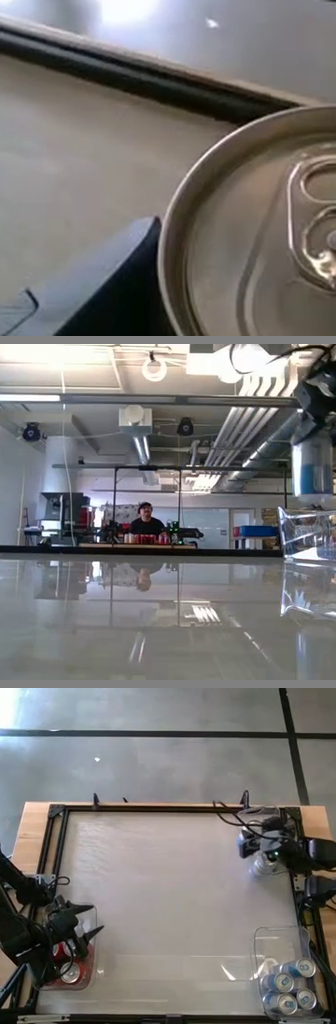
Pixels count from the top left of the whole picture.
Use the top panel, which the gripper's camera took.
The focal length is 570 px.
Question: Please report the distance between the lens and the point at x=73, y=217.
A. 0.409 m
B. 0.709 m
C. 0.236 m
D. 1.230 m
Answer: A

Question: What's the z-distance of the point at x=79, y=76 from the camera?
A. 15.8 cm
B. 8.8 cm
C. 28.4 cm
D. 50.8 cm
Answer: D

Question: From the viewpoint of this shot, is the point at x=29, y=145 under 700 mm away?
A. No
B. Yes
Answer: B

